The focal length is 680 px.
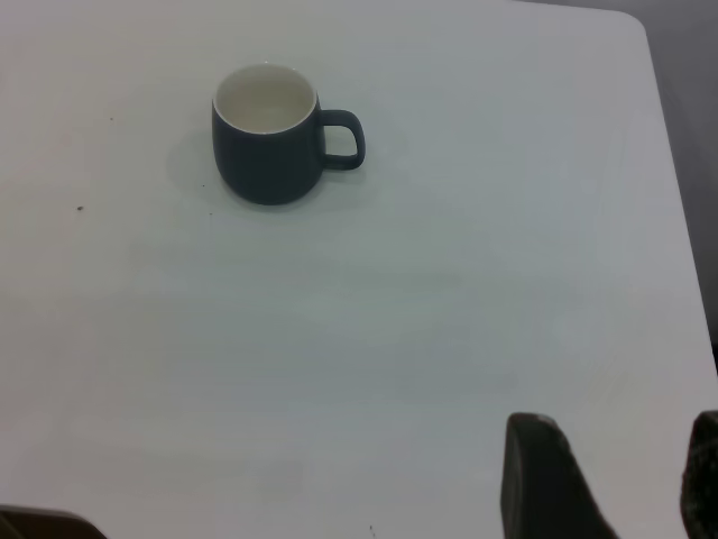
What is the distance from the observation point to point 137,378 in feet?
1.611

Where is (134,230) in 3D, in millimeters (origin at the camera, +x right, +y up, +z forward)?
(-178, 36, 557)

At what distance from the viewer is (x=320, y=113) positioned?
0.537 meters

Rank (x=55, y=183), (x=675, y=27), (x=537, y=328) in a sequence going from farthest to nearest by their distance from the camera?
(x=675, y=27) → (x=55, y=183) → (x=537, y=328)

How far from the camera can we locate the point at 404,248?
55.6 cm

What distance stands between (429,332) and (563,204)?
173 millimetres

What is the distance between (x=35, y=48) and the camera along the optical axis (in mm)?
657

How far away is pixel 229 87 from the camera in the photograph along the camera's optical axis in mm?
546

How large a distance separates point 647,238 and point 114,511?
0.454 metres

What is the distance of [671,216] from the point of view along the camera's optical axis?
1.905 feet

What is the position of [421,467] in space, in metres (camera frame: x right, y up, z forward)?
(0.046, -0.131, 0.465)

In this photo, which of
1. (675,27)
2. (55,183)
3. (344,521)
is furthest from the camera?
(675,27)

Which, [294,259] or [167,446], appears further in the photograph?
[294,259]

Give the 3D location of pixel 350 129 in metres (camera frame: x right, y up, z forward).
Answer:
(-0.002, 0.122, 0.570)

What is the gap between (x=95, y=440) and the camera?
1.533 ft

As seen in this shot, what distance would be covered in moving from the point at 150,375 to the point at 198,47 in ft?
1.115

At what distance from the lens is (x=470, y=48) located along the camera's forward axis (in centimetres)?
67.8

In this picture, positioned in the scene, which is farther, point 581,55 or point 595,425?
point 581,55

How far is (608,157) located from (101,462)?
0.481 metres

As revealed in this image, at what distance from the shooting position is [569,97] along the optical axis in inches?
25.53

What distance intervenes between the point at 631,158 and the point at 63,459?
51.8 centimetres

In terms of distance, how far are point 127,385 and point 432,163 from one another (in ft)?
1.025

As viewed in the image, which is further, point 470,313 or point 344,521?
point 470,313
